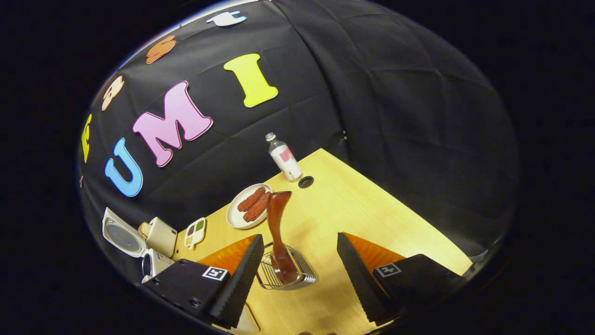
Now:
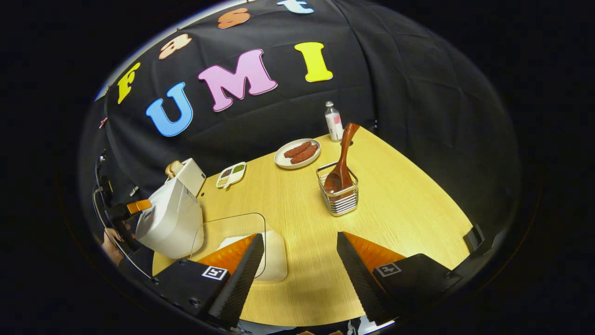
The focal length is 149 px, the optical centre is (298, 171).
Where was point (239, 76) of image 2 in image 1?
[170, 120]
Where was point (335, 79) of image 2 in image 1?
[282, 95]
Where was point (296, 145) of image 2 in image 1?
[249, 194]
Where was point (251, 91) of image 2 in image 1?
[186, 136]
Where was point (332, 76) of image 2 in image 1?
[277, 91]
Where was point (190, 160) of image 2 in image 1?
[156, 219]
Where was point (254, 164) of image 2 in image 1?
[212, 219]
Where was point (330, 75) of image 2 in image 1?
[274, 92]
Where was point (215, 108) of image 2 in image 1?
[159, 163]
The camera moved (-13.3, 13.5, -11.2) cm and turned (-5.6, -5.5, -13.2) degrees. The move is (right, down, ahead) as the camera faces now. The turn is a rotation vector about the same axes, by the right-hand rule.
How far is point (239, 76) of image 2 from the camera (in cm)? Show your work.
Same point in image 1: (170, 120)
Lens distortion: too large to triangulate
Depth ≈ 55.1 cm
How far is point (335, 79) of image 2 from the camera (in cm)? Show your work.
Same point in image 1: (282, 95)
Lens distortion: too large to triangulate
Depth ≈ 66.1 cm
